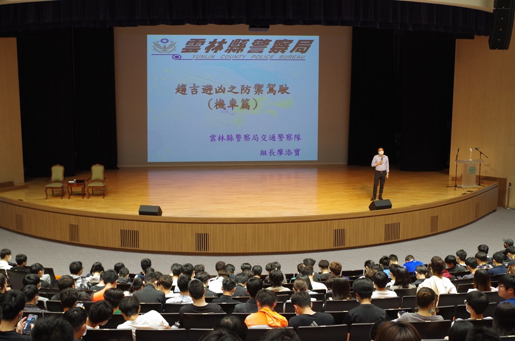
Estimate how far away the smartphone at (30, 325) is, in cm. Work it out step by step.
Opposite edges: (33, 314), (24, 334)
Actual span parallel to the image plane ≈ 18.5 cm
Span in the image = √((33 - 24)² + (334 - 314)²) = 22 px
Focal length ≈ 600 px
Distance from the camera = focal length · actual span / span in the image = 600 · 18.5 / 22 = 504.5 cm
